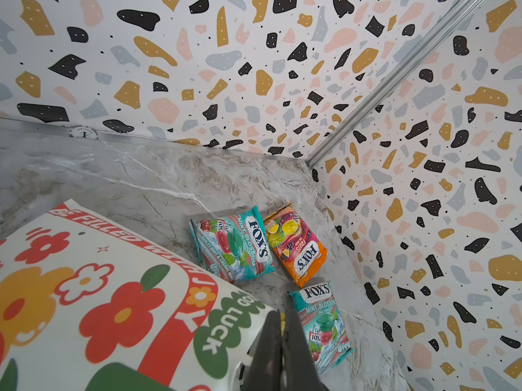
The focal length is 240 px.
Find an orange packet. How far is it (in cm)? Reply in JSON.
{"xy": [300, 251], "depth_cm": 53.6}
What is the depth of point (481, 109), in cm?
52.8
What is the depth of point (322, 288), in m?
0.52
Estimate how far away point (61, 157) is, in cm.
37.1
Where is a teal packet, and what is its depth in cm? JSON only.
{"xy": [230, 238], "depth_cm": 43.8}
